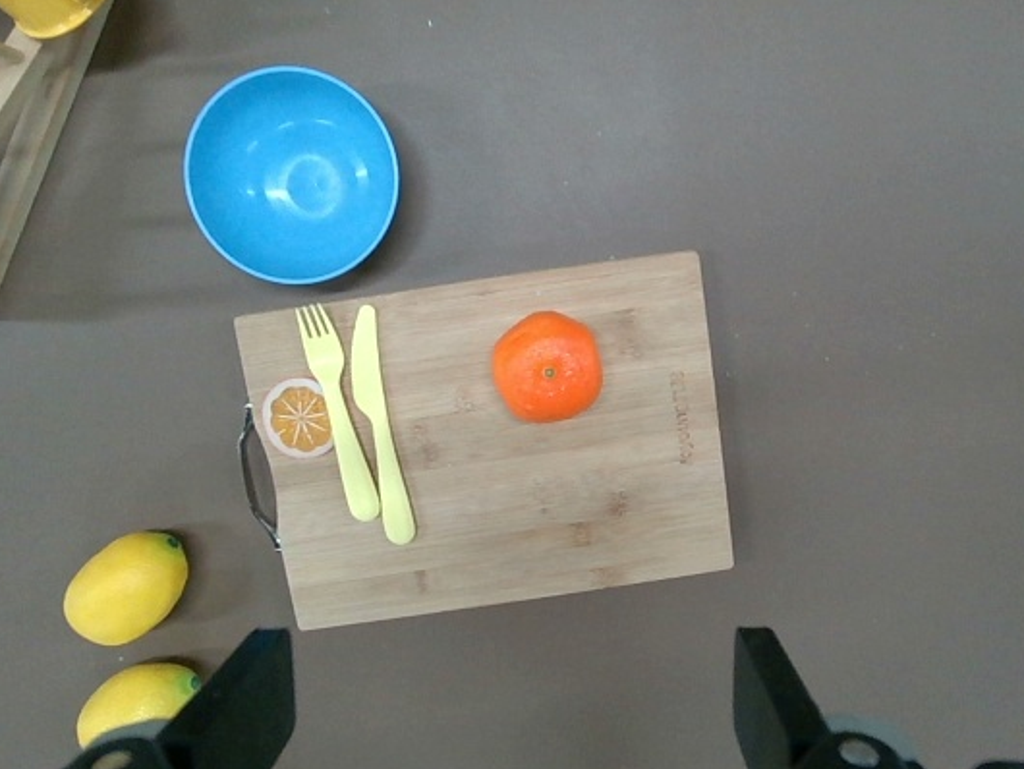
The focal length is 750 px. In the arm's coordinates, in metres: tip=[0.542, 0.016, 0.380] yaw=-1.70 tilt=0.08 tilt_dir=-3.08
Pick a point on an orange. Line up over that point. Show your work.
Orange: at (545, 362)
Where the gripper would land: (538, 376)
Gap right in the image ≈ 0.005 m
Gap up in the image ≈ 0.009 m
Image right, in the arm's axes = (cos(yaw), sin(yaw)) = (cos(-1.70), sin(-1.70)) = (-0.129, -0.992)
Image up, in the arm's axes = (-sin(yaw), cos(yaw)) = (0.992, -0.129)
Move = gap right · image right + gap up · image up = 0.005 · (-0.129, -0.992) + 0.009 · (0.992, -0.129) = (0.008, -0.006) m
Goal = tip + move = (0.542, 0.016) + (0.008, -0.006) = (0.550, 0.010) m
Distance to move = √(0.008² + (-0.006)²) = 0.010 m
Already lined up (within 0.02 m)? 0.010 < 0.02, so yes
